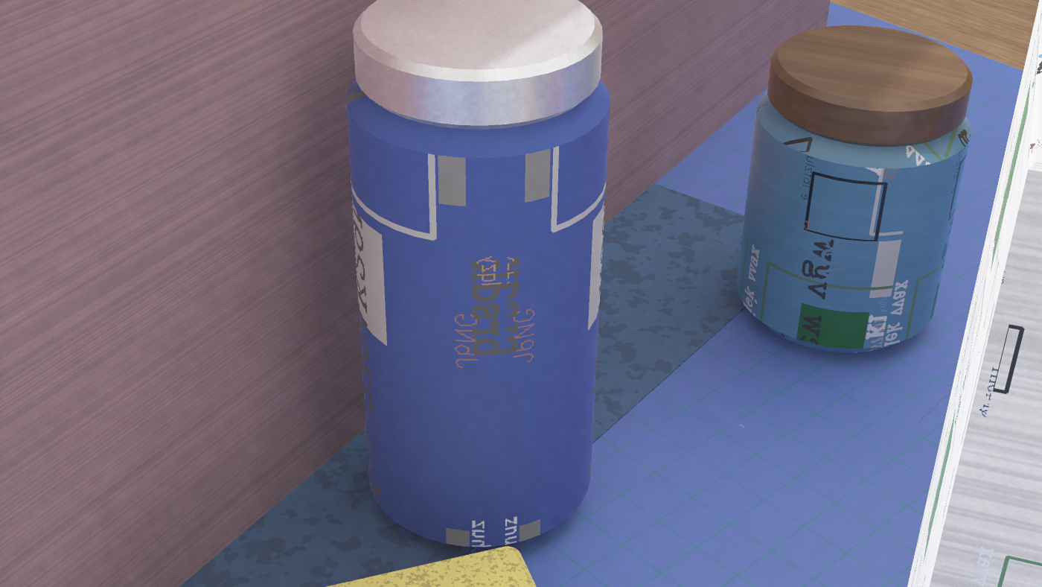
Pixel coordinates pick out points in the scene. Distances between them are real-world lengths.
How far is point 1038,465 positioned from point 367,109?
20.1 cm

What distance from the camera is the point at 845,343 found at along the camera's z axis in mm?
475

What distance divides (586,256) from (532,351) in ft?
0.091

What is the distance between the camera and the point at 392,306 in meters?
0.360

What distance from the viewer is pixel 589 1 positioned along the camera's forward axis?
0.486 meters

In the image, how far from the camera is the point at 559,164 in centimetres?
33.6

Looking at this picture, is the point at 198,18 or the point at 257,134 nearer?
the point at 198,18

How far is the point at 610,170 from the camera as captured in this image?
543 millimetres

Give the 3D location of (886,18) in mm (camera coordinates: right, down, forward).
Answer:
(667, -502, 2599)

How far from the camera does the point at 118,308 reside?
0.334 meters

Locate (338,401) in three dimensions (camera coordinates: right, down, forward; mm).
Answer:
(-55, 32, 429)

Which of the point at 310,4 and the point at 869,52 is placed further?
the point at 869,52

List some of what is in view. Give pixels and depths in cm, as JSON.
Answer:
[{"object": "jar", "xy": [853, 186], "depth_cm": 44.3}]

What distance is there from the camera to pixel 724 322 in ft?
1.637

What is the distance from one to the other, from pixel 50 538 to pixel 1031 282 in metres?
0.249

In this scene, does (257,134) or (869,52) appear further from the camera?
(869,52)

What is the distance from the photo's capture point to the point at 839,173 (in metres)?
0.442

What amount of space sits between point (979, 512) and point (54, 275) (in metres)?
0.208
